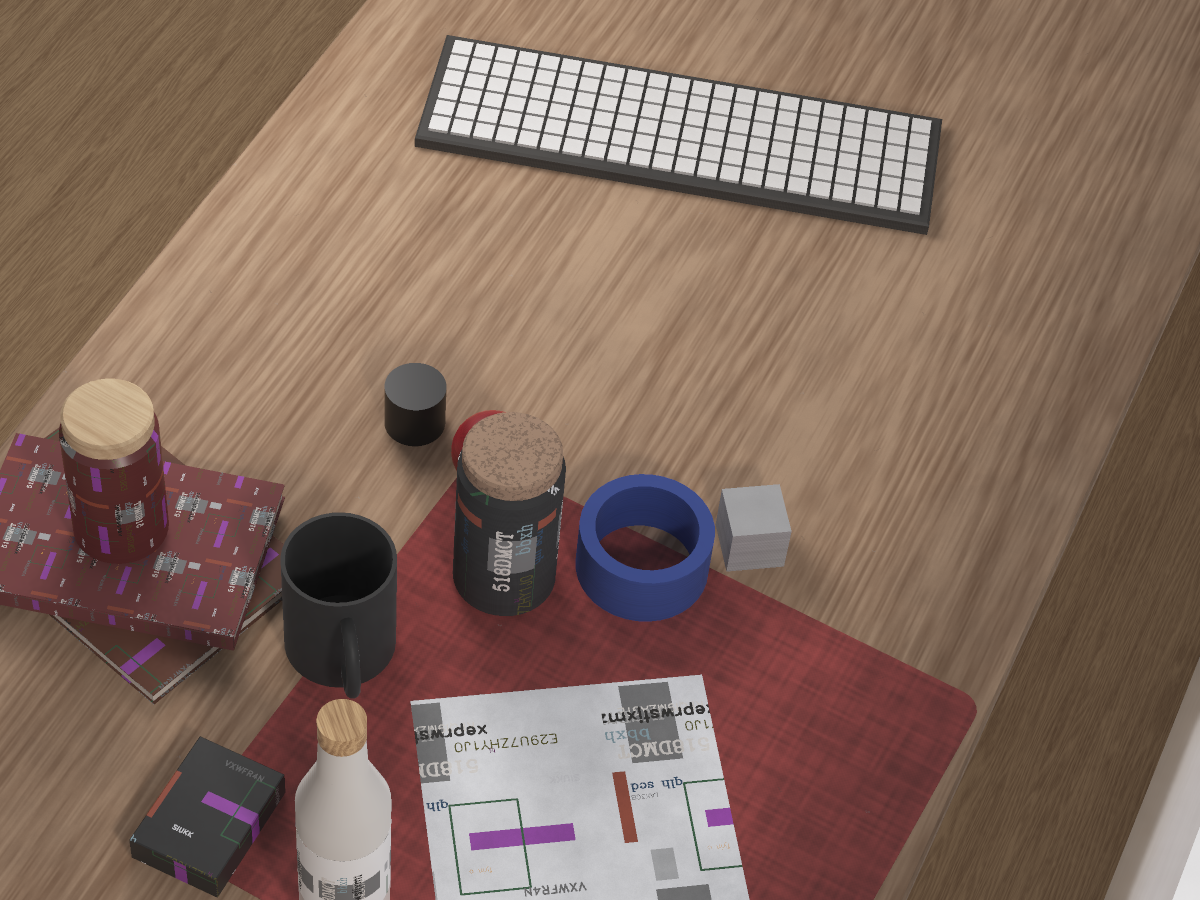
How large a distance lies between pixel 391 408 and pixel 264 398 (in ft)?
0.361

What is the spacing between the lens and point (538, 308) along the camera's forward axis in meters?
2.052

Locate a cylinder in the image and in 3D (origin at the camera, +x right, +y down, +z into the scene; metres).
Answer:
(415, 404), at (-0.138, -0.034, 1.925)

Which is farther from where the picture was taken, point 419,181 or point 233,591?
point 419,181

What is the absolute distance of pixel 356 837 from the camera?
1582 mm

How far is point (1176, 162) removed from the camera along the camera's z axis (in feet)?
7.243

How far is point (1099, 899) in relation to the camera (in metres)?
2.486

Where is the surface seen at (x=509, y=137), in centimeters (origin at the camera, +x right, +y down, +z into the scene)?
(-7.6, -26.1, 214.6)

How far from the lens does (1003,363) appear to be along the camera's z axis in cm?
205.0

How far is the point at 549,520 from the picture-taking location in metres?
1.787

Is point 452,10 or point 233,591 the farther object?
point 452,10

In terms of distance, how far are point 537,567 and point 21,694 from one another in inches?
14.62

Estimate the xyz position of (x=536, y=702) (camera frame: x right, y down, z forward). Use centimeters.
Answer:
(-4.5, 17.9, 181.9)

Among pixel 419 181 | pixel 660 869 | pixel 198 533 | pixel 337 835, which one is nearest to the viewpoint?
pixel 337 835

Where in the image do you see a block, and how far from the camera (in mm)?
(753, 527), 1875 mm

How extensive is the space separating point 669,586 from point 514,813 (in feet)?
0.663

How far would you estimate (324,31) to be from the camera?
3170 millimetres

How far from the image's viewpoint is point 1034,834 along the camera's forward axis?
2.526m

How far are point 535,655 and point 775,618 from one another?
0.590 feet
